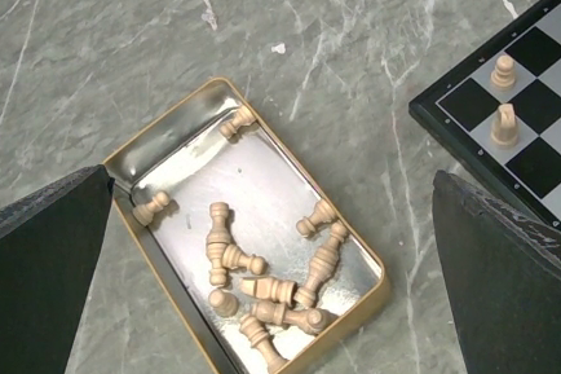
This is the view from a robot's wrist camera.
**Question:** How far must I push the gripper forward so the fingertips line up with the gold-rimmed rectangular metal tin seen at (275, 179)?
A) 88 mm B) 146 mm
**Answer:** B

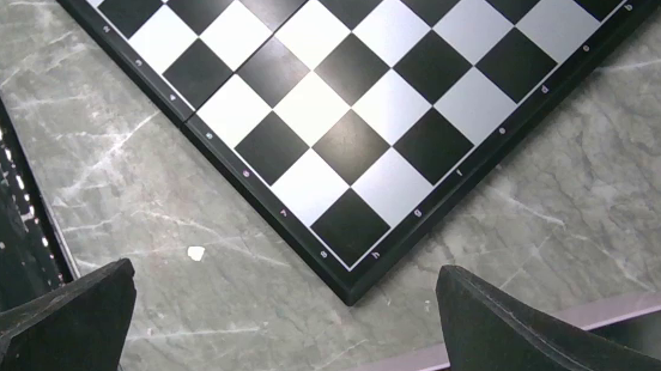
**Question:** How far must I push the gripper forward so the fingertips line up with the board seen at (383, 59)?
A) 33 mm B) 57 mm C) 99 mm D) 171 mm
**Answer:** D

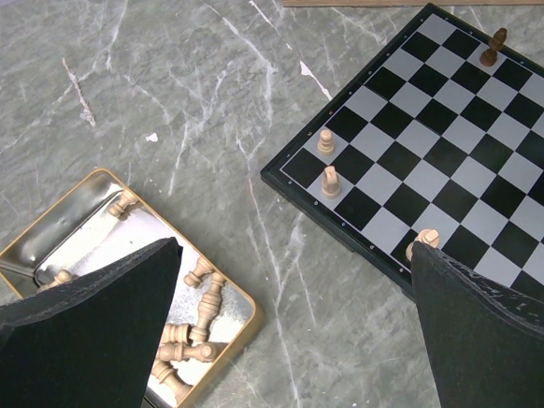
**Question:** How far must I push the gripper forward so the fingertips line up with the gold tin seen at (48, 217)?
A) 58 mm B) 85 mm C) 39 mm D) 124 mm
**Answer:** D

